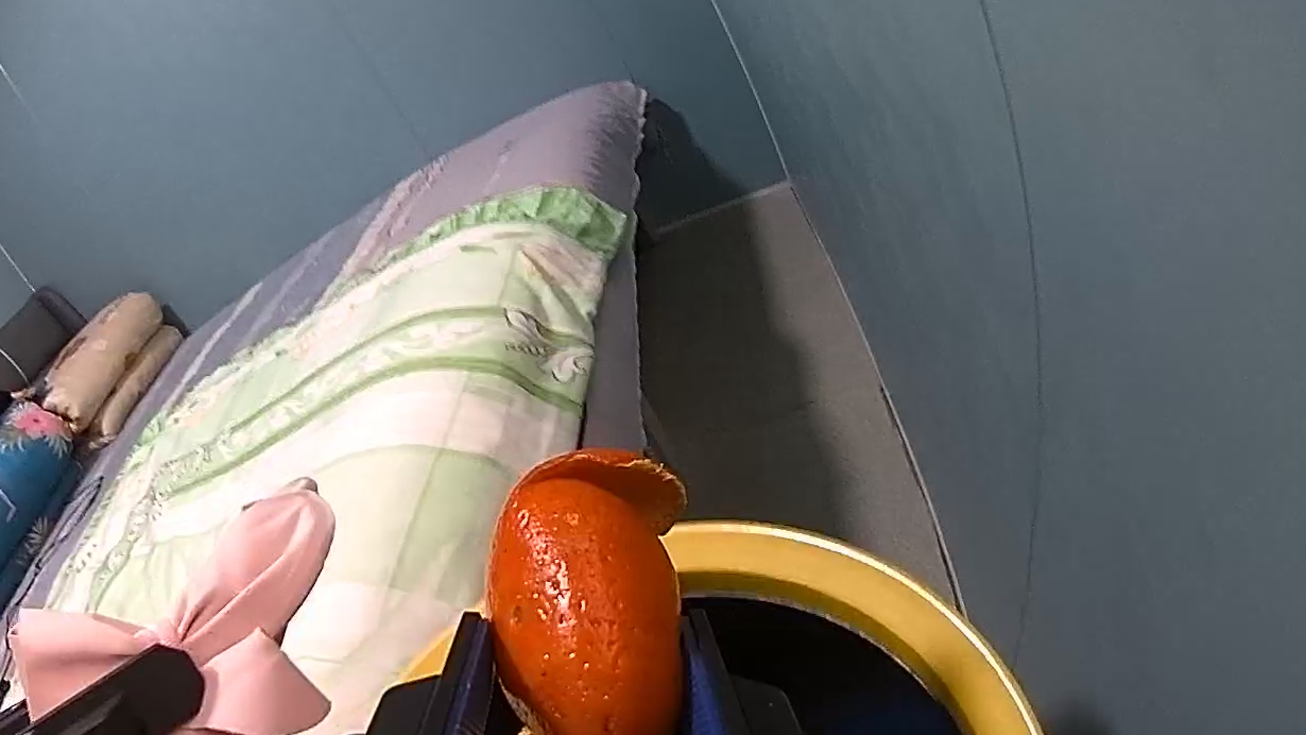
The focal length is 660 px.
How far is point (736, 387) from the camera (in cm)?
114.2
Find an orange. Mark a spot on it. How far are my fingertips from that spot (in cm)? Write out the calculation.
Where the fingertips would meet: at (591, 642), depth ≈ 12.9 cm
Orange: at (583, 590), depth ≈ 10.7 cm
Forward = object depth - fingertip depth = 10.7 - 12.9 = -2.2 cm
Right of the fingertips ≈ -0.2 cm
Down from the fingertips ≈ -1.5 cm
Total distance = √(forward² + right² + down²) = √((-2.2)² + (-0.2)² + (-1.5)²) = 2.7 cm
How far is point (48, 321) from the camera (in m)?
1.94
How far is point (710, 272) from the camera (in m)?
1.46
